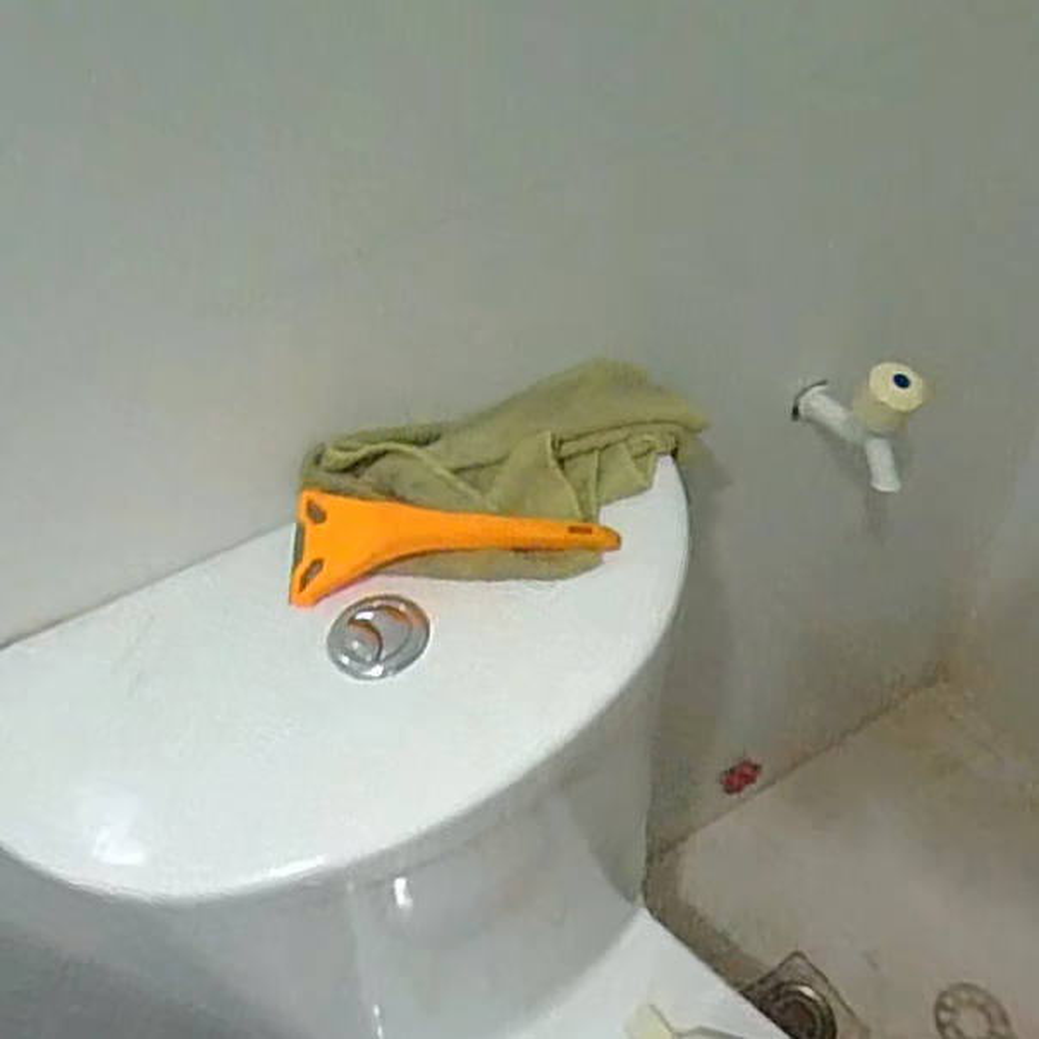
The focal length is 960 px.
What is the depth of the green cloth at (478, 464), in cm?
50.9
